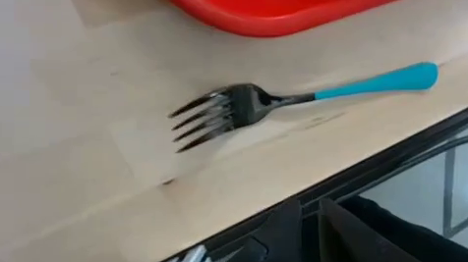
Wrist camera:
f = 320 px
Robot, is the blue handle located at (380, 82) under 8.5 inches from your finger tips?
A) Yes B) No
Answer: A) Yes
